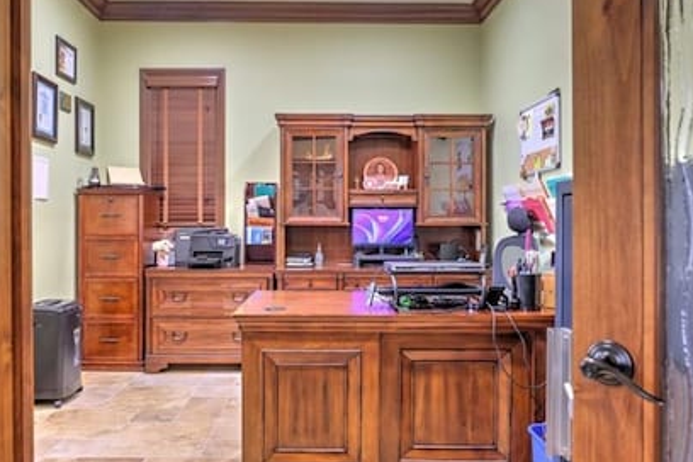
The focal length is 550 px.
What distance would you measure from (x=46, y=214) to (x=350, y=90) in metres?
2.85

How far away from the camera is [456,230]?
17.0 ft

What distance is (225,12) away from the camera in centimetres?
508

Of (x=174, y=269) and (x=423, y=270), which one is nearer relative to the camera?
(x=423, y=270)

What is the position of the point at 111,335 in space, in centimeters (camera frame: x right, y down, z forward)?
(-198, 88, 456)

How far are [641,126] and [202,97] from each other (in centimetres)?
475

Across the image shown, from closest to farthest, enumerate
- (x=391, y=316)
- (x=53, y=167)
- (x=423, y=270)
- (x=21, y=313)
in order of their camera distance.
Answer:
1. (x=21, y=313)
2. (x=391, y=316)
3. (x=423, y=270)
4. (x=53, y=167)

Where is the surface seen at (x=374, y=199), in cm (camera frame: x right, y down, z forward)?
(24, -28, 492)

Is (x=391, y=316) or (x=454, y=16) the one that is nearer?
(x=391, y=316)

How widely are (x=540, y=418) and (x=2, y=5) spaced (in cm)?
237

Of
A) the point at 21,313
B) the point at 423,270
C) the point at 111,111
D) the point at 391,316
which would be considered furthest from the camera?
the point at 111,111

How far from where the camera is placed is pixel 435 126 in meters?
4.87

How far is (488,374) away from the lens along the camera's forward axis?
2.39 m

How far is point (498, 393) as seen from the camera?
93.8 inches

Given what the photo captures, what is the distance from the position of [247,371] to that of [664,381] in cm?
173

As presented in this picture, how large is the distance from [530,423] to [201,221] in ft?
11.9

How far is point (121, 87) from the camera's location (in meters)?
5.11

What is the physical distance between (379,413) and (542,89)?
2664 millimetres

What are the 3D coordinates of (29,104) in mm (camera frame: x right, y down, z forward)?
(-525, -210, 891)

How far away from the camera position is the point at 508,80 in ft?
15.1

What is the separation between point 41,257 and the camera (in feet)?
13.1

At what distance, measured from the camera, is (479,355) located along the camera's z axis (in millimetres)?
2377

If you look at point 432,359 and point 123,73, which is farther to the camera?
point 123,73
